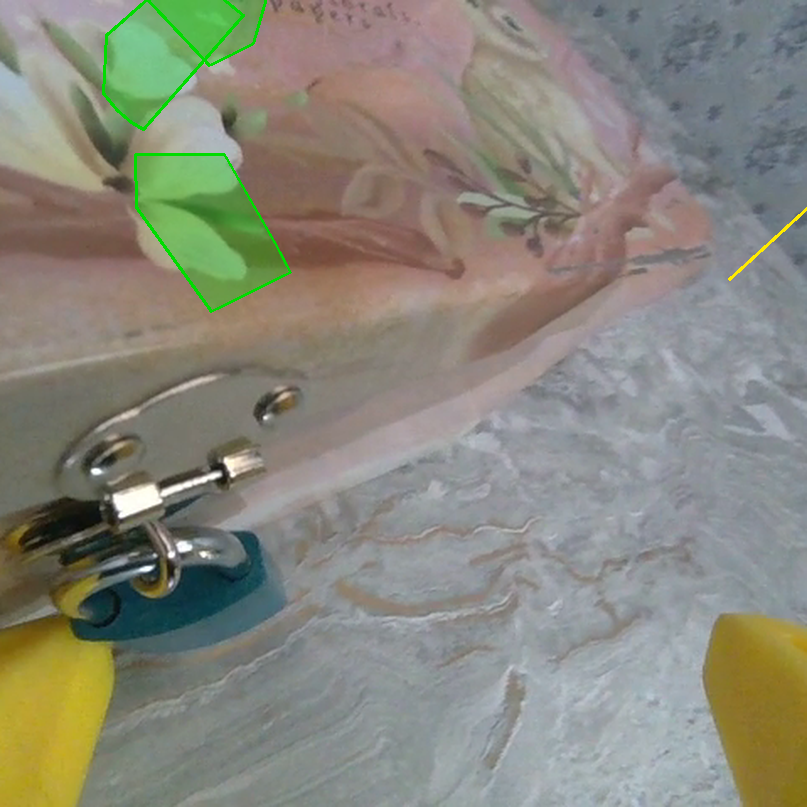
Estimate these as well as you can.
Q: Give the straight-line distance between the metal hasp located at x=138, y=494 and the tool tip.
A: 1.9 inches.
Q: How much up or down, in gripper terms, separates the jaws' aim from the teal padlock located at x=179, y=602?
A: Up 0.5 inches.
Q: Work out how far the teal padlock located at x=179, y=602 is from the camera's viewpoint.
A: 3.3 inches.
